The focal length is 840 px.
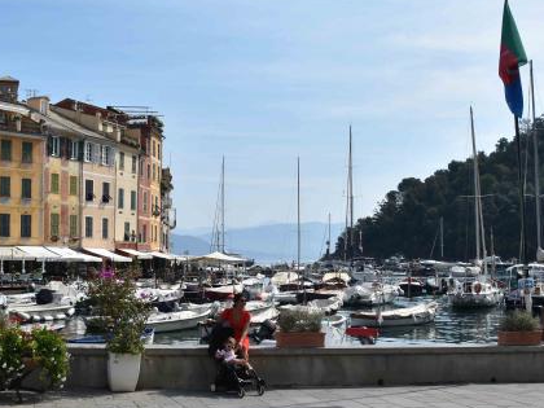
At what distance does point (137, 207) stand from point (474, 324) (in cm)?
2942

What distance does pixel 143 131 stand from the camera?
70357mm

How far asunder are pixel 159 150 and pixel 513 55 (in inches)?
2335

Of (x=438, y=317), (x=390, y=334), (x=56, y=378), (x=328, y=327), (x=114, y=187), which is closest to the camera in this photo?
(x=56, y=378)

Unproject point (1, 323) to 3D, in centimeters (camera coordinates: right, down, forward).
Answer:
(-384, 170, 1169)

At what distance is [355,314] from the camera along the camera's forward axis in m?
44.8

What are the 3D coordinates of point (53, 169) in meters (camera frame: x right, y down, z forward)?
(-15.27, -2.44, 57.73)

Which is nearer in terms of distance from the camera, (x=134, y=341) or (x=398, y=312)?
(x=134, y=341)

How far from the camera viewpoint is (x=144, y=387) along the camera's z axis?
12032 millimetres

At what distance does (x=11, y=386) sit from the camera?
35.2 feet

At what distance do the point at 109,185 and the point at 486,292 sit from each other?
2803 cm

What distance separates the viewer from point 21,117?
184 ft

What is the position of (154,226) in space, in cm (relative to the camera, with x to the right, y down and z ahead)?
(-1027, 194, 7326)

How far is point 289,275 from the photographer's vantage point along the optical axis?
2914 inches

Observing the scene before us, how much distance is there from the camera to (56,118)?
6270cm

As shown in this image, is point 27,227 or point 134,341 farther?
point 27,227

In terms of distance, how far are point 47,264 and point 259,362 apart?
4723cm

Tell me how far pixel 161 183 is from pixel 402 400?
2703 inches

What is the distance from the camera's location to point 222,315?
492 inches

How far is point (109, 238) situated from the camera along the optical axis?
63.1 meters

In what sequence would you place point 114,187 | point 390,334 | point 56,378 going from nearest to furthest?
point 56,378 → point 390,334 → point 114,187

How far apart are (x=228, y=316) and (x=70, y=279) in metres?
41.4

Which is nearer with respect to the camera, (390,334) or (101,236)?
(390,334)
